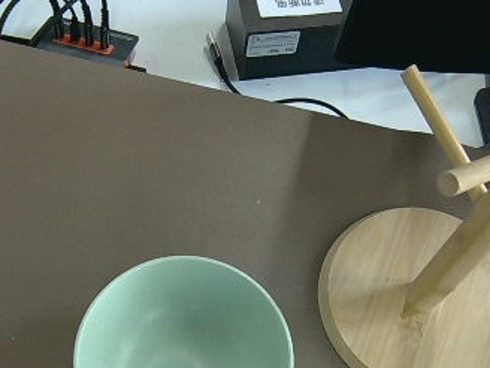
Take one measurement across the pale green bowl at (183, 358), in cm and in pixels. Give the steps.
Actual span ≈ 13.4 cm
Edge pixels: (73, 361), (293, 361)
Span in the image = 293 - 73 = 220 px
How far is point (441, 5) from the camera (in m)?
0.500
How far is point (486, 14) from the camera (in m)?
0.507
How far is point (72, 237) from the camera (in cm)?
51.0
